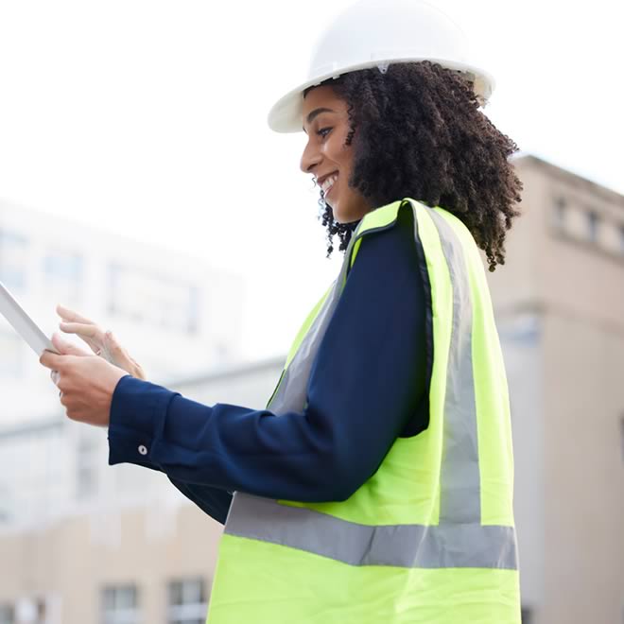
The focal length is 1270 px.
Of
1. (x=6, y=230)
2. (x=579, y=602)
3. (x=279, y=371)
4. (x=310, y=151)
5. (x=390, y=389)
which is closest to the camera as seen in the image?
(x=390, y=389)

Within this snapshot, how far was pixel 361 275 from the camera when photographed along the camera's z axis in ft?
5.54

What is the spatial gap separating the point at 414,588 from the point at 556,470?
56.6 ft

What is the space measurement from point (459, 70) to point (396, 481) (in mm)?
719

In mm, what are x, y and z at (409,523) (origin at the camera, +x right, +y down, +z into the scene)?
(123, 266, 1604)

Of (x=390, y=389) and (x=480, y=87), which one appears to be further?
(x=480, y=87)

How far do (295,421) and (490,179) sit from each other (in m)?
0.56

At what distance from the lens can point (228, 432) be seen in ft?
5.33

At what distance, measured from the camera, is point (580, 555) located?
18.5 meters

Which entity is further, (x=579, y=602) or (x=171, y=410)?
(x=579, y=602)

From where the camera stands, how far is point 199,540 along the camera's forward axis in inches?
901

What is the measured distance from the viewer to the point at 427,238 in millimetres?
1700

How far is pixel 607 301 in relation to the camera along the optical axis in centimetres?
1930

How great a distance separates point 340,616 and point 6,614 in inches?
1149

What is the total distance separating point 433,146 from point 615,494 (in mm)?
17690

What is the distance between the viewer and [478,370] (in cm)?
173

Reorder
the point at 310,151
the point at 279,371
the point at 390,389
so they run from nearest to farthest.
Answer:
the point at 390,389
the point at 310,151
the point at 279,371

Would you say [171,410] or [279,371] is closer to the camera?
[171,410]

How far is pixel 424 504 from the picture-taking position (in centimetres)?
162

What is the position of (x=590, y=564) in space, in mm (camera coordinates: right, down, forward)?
(4096, 3720, 18734)

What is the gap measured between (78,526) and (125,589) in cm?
216

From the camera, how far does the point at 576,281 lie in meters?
18.9

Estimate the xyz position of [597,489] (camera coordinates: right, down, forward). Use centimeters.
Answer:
(418, 260, 1867)
